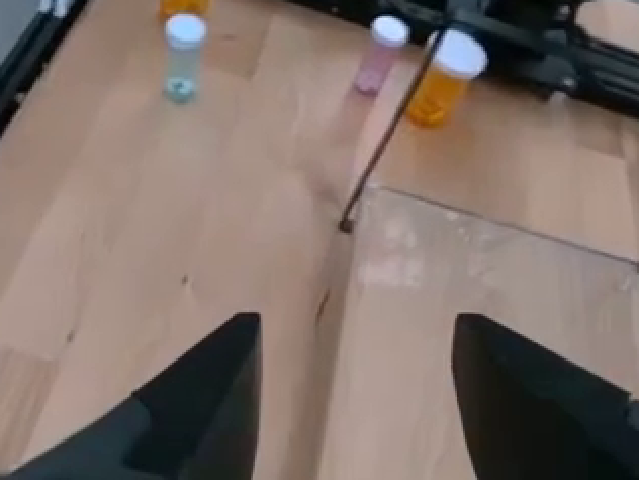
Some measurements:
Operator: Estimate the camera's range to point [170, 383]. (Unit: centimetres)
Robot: It's roughly 8.1 centimetres from the lens.
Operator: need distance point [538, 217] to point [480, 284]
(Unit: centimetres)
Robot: Just about 13.9 centimetres.
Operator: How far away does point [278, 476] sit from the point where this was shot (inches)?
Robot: Looks like 14.0 inches.
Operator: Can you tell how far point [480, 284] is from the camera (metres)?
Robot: 0.409 metres from the camera.
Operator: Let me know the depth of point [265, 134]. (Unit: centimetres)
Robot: 49.1 centimetres.
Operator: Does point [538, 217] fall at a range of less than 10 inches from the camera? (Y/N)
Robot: N.
